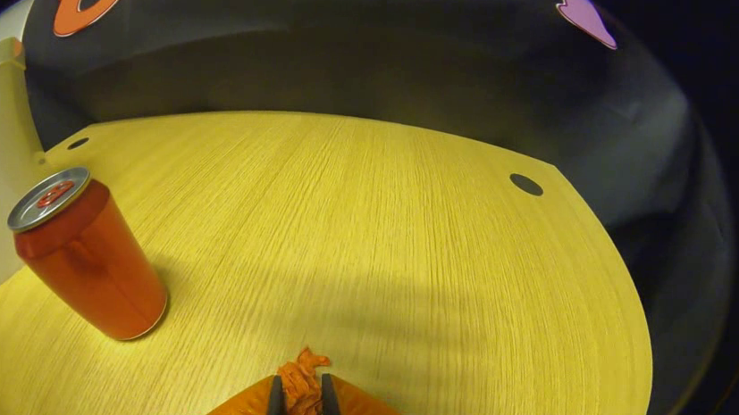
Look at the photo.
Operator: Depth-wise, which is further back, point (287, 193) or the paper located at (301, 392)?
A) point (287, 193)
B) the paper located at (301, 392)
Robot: A
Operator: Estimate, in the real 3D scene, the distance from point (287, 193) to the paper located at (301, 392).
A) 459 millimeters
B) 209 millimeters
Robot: B
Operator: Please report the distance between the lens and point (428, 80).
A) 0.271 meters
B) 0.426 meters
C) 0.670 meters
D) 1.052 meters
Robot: B
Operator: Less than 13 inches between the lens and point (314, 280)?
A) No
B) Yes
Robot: B
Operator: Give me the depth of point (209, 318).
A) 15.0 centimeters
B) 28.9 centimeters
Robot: A
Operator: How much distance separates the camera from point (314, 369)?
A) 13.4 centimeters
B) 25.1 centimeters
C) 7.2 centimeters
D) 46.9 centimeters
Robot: A
